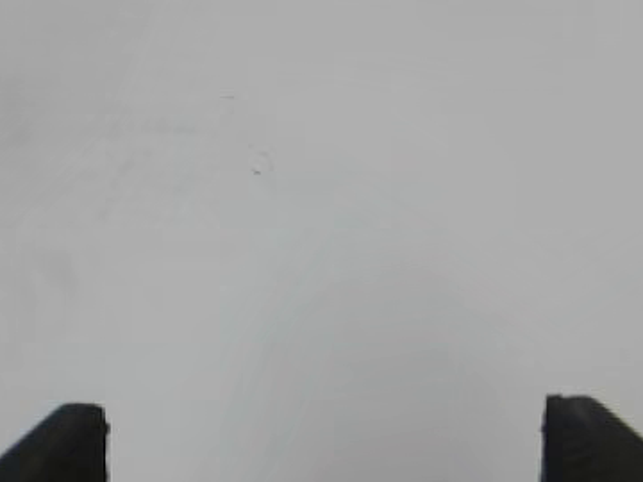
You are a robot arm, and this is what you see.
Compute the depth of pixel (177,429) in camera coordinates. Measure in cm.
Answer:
About 38.9 centimeters.
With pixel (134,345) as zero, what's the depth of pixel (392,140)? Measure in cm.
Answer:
About 10.2 centimeters.
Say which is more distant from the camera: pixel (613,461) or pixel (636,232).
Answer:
Pixel (636,232).
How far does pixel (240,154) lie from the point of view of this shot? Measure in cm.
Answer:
About 50.9 centimeters.
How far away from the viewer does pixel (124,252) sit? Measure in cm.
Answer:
About 45.8 centimeters.
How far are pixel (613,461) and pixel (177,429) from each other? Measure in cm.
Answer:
About 31.4 centimeters.
